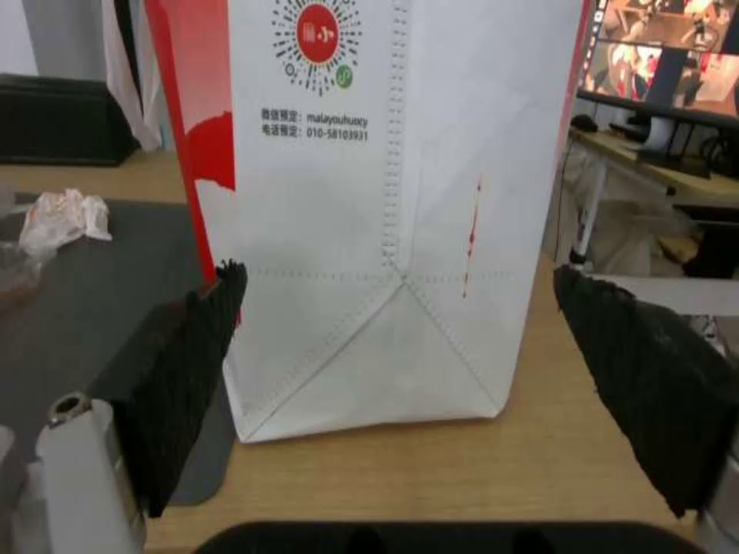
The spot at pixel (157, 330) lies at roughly 8.8 cm from the camera.
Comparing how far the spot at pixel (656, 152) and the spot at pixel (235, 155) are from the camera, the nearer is the spot at pixel (235, 155).
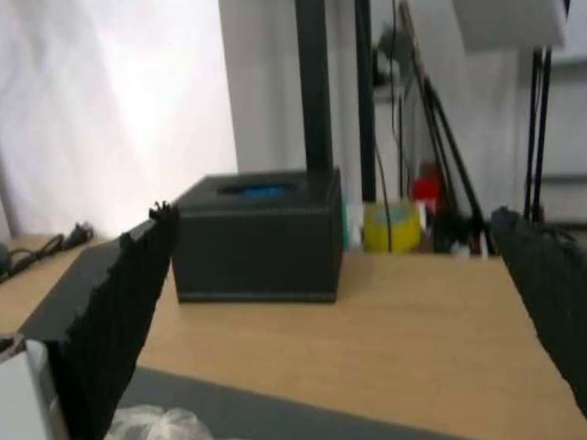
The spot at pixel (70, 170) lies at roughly 69.5 cm from the camera.
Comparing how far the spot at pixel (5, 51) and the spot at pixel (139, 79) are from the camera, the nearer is the spot at pixel (139, 79).
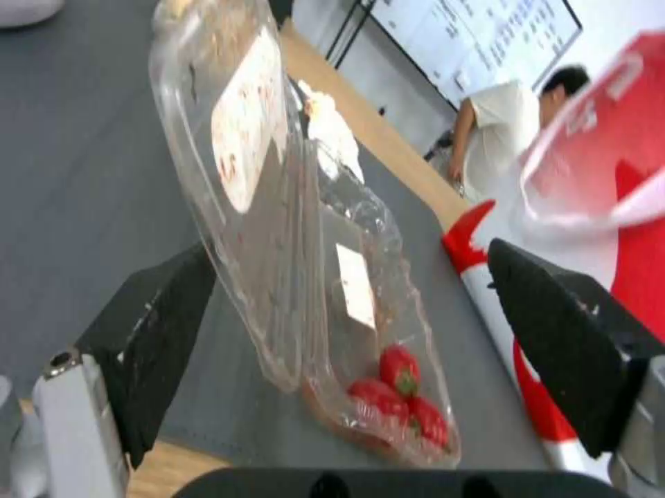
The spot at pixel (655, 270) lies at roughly 26.4 cm from the camera.
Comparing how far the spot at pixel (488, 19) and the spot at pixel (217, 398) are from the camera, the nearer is the spot at pixel (217, 398).
